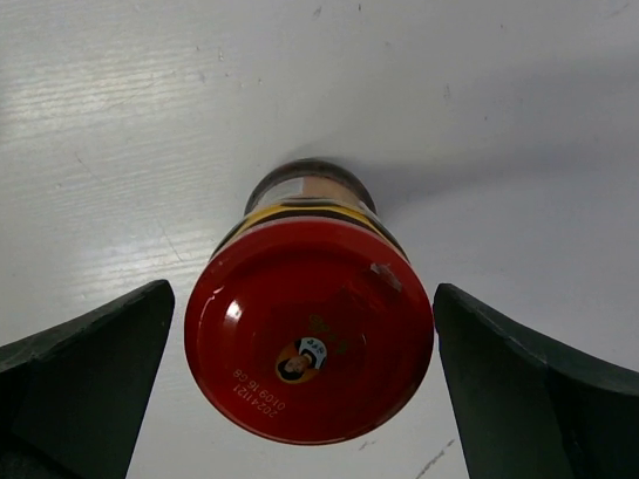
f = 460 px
the point at (454,61) distance from viewpoint:
8.9 inches
the point at (344,341) range from camera:
4.6 inches
the point at (543,46) to the point at (616,471) straight line:
8.6 inches
spatial distance the point at (243,81) to the point at (409,293):
6.2 inches
